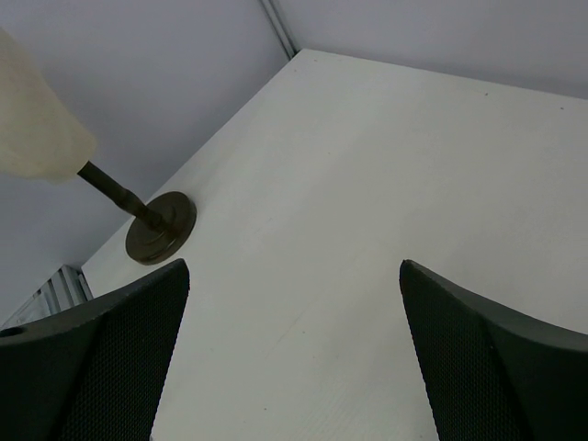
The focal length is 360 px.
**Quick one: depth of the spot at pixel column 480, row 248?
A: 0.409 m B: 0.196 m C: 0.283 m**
A

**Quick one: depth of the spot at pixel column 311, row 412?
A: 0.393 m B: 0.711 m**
A

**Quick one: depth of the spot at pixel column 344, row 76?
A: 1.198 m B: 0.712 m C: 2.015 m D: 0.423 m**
B

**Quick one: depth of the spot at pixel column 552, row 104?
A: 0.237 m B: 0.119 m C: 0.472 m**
C

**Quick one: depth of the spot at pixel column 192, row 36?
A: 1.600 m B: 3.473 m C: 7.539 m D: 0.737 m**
D

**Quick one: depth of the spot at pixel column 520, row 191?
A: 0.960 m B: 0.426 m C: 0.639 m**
B

